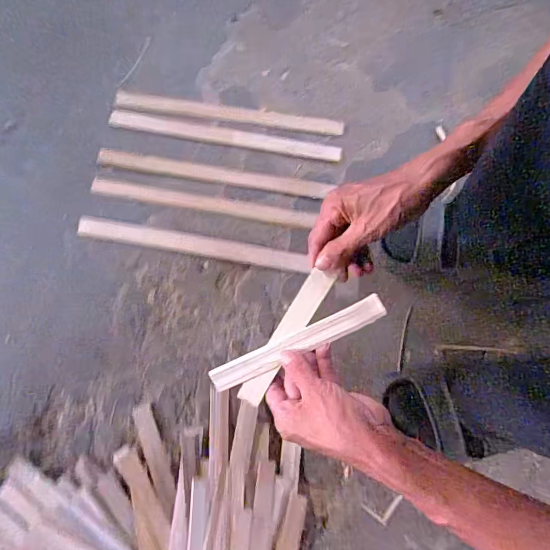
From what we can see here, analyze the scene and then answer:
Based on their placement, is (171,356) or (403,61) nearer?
(171,356)

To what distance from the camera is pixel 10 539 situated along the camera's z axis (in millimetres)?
468

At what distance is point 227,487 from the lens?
0.47 m

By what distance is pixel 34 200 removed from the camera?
57.0 cm

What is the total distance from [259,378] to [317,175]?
29.8 cm

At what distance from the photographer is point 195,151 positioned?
56.7 centimetres

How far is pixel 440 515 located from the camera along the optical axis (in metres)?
0.30

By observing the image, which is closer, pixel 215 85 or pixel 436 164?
pixel 436 164

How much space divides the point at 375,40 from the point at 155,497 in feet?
2.25

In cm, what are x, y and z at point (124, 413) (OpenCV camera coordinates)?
(-18.9, 17.3, 50.4)

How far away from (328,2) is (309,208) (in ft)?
1.22

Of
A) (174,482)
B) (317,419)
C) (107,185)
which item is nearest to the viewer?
(317,419)

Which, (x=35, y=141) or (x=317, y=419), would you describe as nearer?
(x=317, y=419)

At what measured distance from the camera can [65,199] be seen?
1.835 ft

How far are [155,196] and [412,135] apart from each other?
0.37 meters

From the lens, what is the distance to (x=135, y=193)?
0.56 meters

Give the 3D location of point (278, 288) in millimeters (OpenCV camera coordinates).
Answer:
(5, 18, 537)

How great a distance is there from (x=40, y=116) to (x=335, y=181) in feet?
1.48

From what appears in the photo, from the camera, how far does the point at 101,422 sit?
505 mm

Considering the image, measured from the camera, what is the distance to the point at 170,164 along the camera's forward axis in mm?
563

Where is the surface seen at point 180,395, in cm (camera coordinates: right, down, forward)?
(-11.9, 15.1, 50.4)

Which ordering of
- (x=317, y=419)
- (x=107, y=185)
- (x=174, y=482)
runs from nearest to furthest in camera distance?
(x=317, y=419), (x=174, y=482), (x=107, y=185)

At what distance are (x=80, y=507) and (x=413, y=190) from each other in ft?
1.69
